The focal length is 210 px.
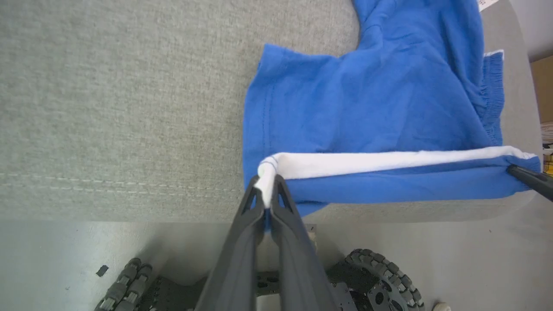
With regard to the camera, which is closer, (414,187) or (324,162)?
(324,162)

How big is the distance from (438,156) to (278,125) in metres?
0.162

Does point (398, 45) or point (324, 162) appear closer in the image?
point (324, 162)

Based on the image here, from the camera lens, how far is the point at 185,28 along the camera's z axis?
0.456ft

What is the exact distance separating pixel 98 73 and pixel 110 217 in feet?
0.292

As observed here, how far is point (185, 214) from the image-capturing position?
152 mm

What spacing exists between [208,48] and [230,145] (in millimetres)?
69

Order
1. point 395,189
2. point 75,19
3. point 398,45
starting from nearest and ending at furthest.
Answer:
point 75,19 < point 395,189 < point 398,45

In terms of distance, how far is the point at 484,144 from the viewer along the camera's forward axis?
0.743 feet

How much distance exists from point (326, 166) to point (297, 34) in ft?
0.351

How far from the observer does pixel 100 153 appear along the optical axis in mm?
128

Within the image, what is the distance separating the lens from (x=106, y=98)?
126 mm

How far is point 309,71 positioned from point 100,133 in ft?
0.487

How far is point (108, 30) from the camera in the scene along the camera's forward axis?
0.124 m

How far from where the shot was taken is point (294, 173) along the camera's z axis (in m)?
0.140

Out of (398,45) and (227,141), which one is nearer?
(227,141)

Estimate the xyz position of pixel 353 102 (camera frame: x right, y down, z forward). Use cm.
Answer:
(6.8, -4.2, 18.5)

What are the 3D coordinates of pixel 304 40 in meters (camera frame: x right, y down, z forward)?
(0.023, -0.089, 0.171)

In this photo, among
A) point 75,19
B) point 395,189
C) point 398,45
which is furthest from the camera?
point 398,45

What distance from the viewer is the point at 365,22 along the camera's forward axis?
7.32 inches

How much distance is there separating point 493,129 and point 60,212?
1.365 ft

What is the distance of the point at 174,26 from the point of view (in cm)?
13.6

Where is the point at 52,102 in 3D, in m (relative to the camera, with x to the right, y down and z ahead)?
(-0.128, -0.028, 0.116)
